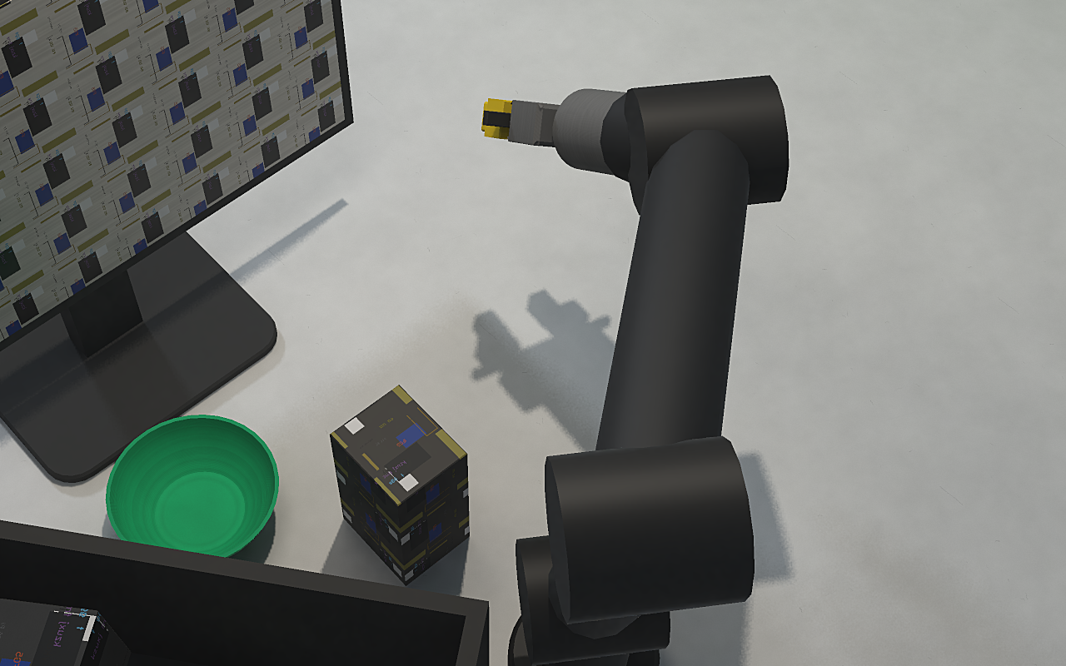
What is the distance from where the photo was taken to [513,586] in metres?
1.237

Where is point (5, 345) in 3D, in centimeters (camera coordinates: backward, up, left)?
(-123.2, -1.0, 40.0)

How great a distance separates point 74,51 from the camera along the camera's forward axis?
108.4 cm

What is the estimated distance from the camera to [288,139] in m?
1.316

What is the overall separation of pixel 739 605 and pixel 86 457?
52.2 centimetres

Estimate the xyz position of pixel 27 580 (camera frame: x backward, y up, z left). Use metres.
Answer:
(-1.116, -0.170, 0.347)

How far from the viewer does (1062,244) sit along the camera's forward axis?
143.0 cm

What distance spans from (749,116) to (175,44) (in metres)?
0.415

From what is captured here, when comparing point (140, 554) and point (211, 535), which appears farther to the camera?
point (211, 535)

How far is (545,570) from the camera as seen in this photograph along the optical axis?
1051 millimetres

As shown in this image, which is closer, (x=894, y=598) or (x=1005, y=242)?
(x=894, y=598)

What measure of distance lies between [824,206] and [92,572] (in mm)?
716

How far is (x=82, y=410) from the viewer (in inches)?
51.33

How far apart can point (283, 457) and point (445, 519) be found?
16.7cm

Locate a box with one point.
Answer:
[402,484]

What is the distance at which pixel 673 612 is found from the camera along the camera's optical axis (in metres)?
1.228

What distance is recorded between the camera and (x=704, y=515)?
2.559 feet

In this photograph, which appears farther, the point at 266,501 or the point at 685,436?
the point at 266,501
